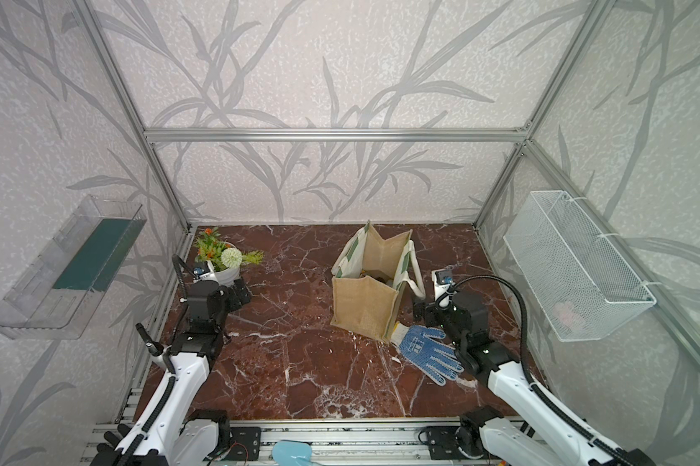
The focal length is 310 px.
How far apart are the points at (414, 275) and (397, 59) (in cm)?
59.5
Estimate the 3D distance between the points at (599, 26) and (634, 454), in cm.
90.1
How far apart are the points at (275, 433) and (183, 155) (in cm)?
89.4
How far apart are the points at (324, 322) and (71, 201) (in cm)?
72.6
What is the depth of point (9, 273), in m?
0.570
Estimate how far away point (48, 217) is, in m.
0.652
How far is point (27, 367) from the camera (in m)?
0.608
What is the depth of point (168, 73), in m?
0.841
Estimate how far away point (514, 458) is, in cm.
56.1
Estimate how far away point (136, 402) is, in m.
0.823
